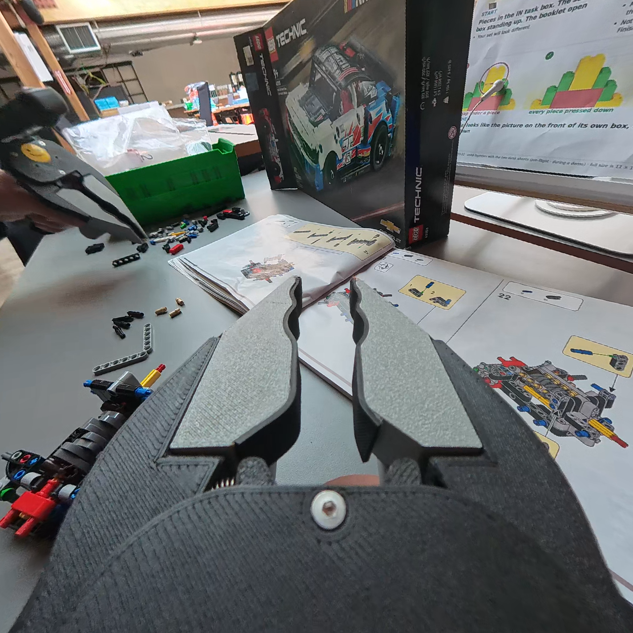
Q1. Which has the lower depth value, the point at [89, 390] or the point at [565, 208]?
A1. The point at [89, 390]

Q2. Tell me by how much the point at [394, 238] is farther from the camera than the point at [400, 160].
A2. 7.2 cm

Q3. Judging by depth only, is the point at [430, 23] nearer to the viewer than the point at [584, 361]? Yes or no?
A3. No

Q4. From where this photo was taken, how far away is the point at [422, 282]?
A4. 28.6 cm

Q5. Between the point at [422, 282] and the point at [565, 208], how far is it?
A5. 23.3 cm

